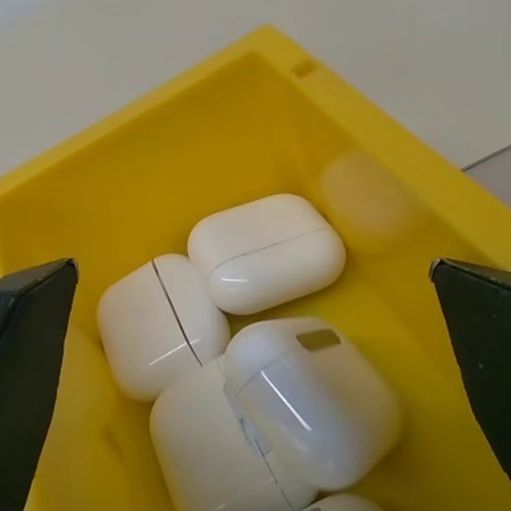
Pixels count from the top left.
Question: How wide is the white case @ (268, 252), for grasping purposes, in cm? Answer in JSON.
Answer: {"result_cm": 4.6}

